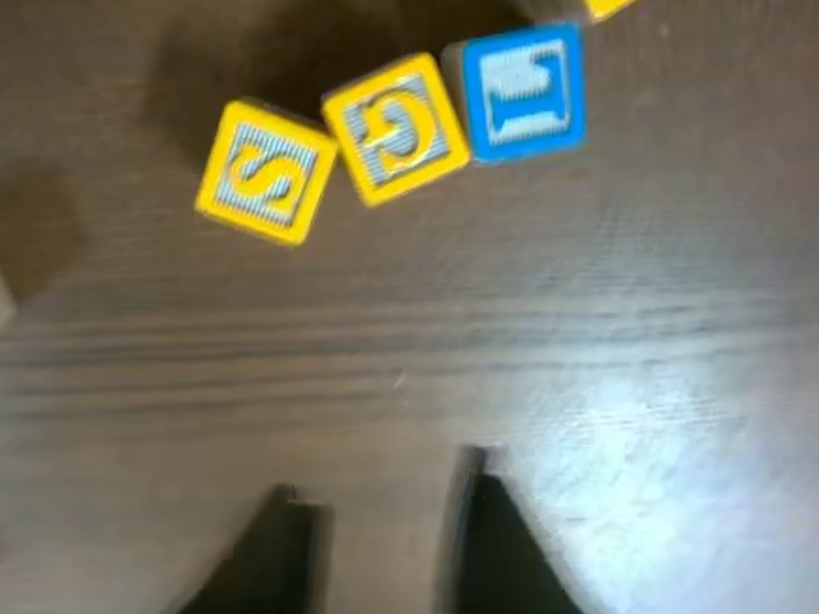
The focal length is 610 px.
> Which direction would be a mistaken instruction for sliding from the blue cube seen at (518, 66) over to the block seen at (388, 113) in this image, left or right?
[A] right [B] left
[A] right
> If a flashlight at the block seen at (388, 113) were aimed straight at the blue cube seen at (518, 66), which way across the photo would its beam point, right or left?
[A] left [B] right
[B] right
